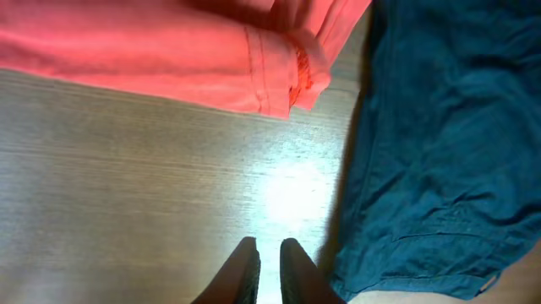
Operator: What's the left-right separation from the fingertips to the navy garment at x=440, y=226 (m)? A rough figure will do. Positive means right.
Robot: +0.17
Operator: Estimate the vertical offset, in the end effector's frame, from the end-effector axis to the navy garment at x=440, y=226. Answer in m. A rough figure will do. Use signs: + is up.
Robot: -0.11
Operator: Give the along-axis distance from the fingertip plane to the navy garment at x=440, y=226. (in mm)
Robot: 143
